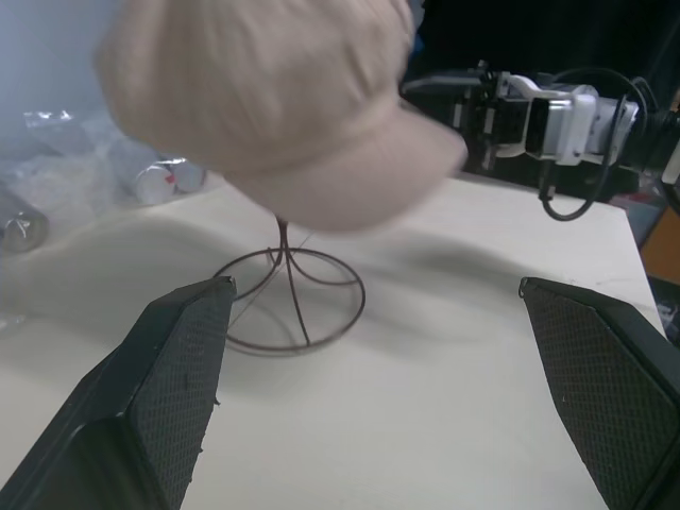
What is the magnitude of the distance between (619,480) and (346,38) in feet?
0.679

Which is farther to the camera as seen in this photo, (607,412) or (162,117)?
(162,117)

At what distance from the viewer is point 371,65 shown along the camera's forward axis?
8.68 inches

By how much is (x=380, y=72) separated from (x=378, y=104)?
0.017 meters

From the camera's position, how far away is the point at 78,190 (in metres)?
0.490

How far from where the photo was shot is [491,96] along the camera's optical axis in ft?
1.068

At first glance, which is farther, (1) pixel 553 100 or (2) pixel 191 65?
(1) pixel 553 100

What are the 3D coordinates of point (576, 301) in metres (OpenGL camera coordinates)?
(0.045, -0.009, -0.080)

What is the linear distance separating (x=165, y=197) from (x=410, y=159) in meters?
0.389

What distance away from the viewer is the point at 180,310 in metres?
0.074

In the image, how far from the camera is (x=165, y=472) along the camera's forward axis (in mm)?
64

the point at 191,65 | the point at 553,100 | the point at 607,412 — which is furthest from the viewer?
the point at 553,100

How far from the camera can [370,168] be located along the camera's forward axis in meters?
0.244

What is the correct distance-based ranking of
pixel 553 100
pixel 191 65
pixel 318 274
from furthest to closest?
pixel 318 274 > pixel 553 100 > pixel 191 65

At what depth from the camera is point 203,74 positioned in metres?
0.208

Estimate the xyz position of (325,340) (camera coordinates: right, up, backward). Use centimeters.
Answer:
(-1.2, -7.1, -35.3)

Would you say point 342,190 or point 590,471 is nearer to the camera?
point 590,471

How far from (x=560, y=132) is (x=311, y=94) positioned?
205mm

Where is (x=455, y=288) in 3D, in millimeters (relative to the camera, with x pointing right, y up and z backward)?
(116, -32, -424)

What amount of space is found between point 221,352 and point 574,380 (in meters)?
0.072

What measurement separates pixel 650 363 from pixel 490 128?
11.79 inches

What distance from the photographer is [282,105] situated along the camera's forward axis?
21.4 centimetres

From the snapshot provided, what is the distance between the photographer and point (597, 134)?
32.4 cm
